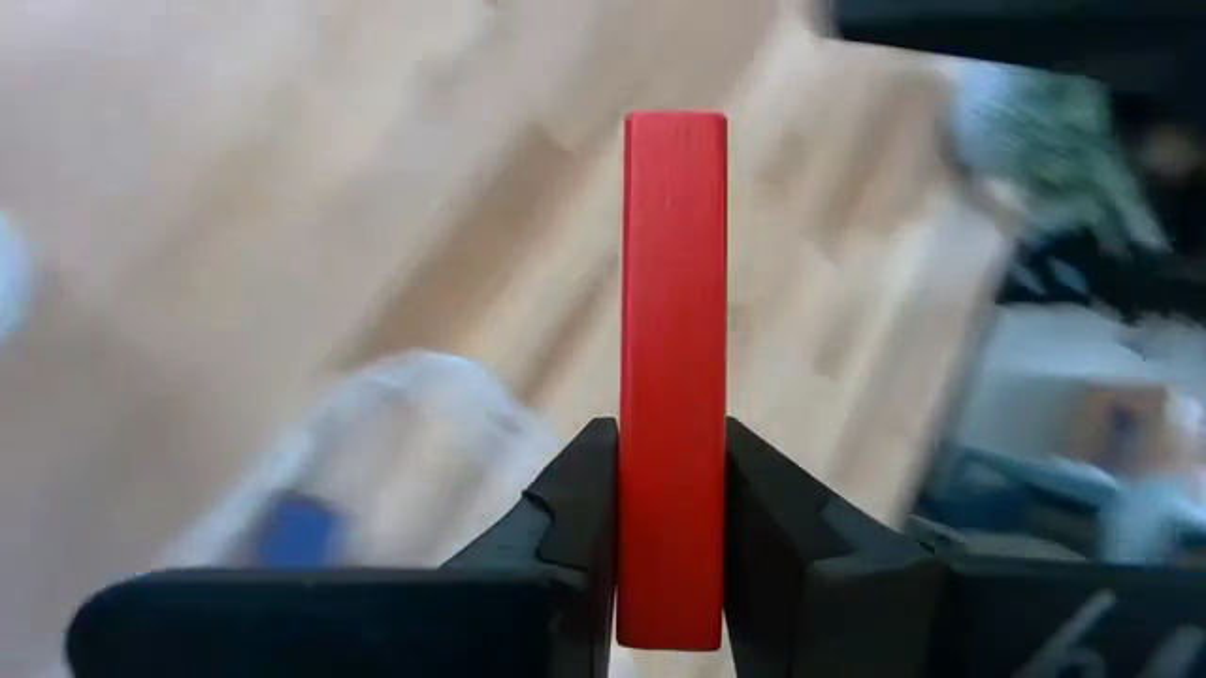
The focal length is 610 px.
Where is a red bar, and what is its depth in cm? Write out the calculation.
Location: (675, 185)
Edges: (622, 380), (723, 381)
Apparent span = sqrt((723 - 622)^2 + (381 - 380)^2) = 101 px
True span ≈ 1.4 cm
Depth = focal length * true span / apparent span = 610 * 1.4 / 101 = 8.5 cm
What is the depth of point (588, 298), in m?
0.31
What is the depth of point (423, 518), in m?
0.27
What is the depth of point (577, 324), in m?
0.31
